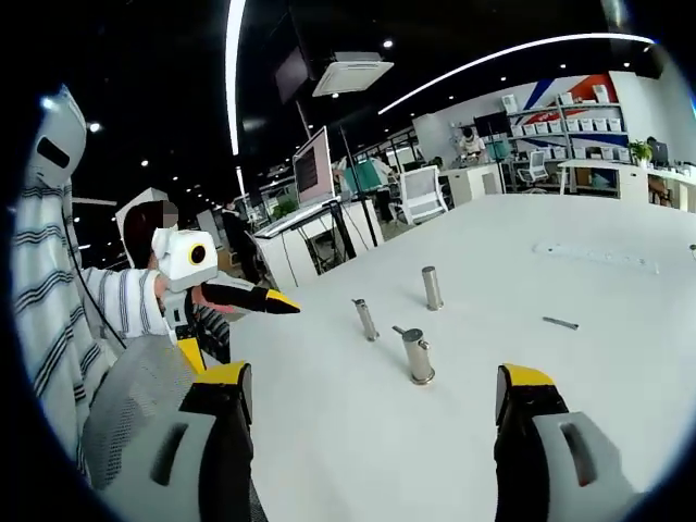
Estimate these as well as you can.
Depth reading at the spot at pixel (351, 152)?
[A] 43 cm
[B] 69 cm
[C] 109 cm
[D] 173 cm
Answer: [D] 173 cm
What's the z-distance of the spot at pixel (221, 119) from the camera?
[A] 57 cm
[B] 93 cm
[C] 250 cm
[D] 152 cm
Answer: [C] 250 cm
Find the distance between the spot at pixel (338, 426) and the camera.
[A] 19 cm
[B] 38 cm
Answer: [A] 19 cm
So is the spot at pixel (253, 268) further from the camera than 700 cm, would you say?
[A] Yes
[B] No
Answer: [B] No
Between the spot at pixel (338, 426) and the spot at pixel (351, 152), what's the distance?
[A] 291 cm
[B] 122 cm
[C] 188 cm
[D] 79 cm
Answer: [C] 188 cm
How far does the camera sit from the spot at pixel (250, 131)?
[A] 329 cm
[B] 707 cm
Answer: [A] 329 cm
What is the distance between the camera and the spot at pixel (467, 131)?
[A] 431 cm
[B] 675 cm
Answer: [A] 431 cm
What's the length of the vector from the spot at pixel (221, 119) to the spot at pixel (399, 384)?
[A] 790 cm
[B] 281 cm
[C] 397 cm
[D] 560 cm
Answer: [C] 397 cm
